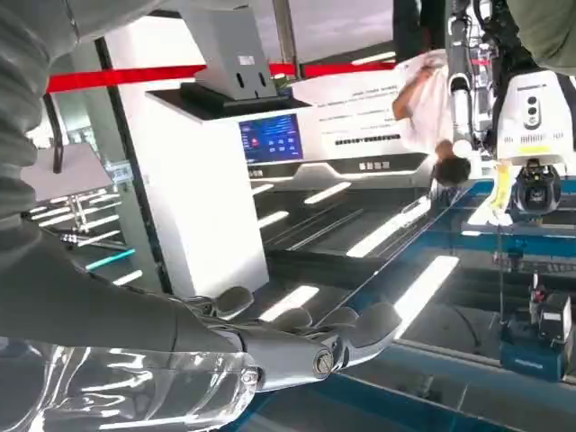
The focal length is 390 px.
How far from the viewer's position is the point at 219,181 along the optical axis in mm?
3836

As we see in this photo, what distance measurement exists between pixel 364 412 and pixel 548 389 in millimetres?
984

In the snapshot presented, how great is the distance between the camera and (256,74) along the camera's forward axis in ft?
4.34

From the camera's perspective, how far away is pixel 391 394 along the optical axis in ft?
7.07

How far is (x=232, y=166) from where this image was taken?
3.96 metres

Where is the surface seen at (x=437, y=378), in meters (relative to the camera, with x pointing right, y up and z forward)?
(0.915, -0.991, 2.323)

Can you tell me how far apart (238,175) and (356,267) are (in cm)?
152.8

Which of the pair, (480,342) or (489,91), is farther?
(480,342)

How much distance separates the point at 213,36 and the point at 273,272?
134.71 inches

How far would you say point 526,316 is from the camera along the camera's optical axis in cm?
188.7

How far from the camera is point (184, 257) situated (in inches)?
141.33

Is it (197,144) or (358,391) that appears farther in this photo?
(197,144)

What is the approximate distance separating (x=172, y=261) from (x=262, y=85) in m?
2.79

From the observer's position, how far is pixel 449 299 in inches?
128.36

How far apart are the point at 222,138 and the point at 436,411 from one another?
9.714 feet

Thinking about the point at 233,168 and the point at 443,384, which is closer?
the point at 443,384

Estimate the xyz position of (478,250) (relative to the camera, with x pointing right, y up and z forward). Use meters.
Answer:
(1.920, -0.349, 3.847)

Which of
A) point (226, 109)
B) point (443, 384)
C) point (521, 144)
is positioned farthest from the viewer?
point (443, 384)

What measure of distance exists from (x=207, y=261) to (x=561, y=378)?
287.0cm

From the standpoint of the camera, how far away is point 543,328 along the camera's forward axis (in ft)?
5.68

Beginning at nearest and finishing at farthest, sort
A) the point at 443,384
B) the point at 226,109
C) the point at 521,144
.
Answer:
the point at 226,109 < the point at 521,144 < the point at 443,384

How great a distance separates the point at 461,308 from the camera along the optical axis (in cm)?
318.5

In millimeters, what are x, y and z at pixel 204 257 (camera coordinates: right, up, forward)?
(-786, -397, 3712)
